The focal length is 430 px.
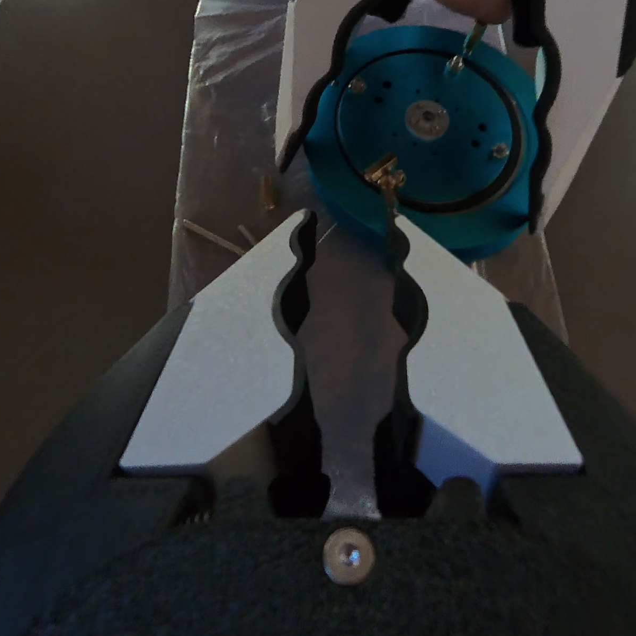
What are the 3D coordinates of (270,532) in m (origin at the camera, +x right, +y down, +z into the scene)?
(-0.005, 0.025, 0.056)

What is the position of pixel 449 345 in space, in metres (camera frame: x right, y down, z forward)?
(0.026, 0.005, 0.083)

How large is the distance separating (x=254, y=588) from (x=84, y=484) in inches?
1.23

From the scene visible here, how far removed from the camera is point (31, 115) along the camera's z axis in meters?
0.208

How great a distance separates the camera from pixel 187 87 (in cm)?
21.2

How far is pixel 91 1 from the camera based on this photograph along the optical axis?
8.82 inches

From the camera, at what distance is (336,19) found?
0.137 metres

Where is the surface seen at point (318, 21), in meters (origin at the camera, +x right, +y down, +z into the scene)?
(0.000, -0.106, 0.139)

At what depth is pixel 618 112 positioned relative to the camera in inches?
8.33

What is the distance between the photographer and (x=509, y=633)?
4.7 cm

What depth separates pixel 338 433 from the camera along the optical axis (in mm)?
177

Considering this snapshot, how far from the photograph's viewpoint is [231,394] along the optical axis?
78mm

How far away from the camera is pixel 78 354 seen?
0.183m
